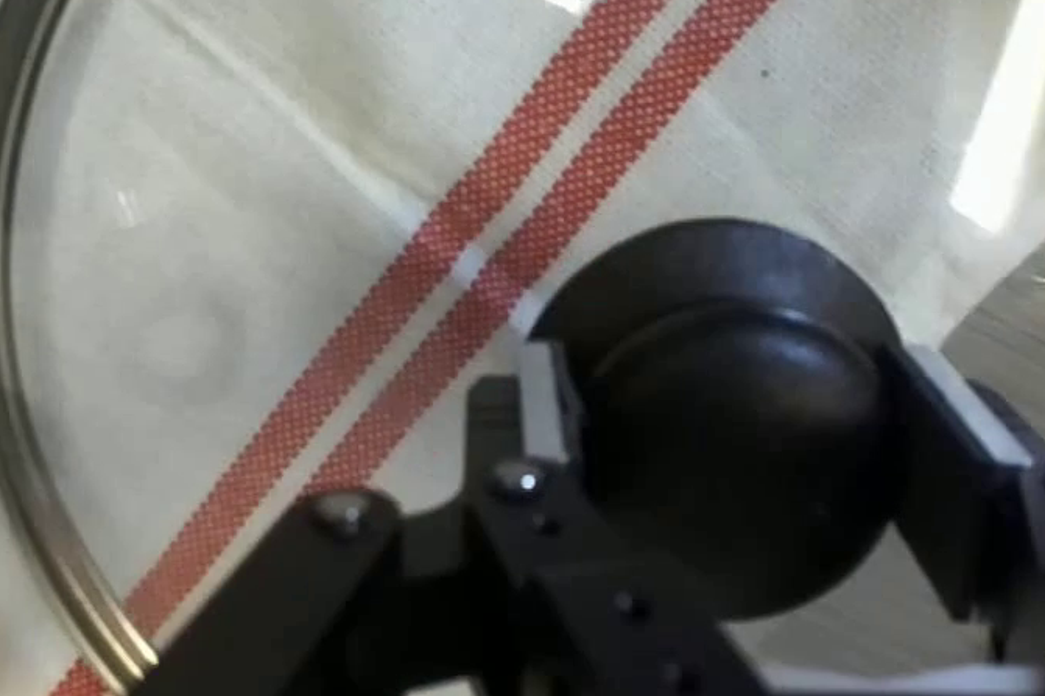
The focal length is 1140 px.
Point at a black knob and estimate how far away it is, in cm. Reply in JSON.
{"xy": [726, 461], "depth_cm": 14.9}
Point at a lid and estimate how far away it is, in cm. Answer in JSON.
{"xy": [757, 150], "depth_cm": 21.4}
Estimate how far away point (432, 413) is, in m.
0.232
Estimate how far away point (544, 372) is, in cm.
15.4
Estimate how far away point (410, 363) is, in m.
0.229
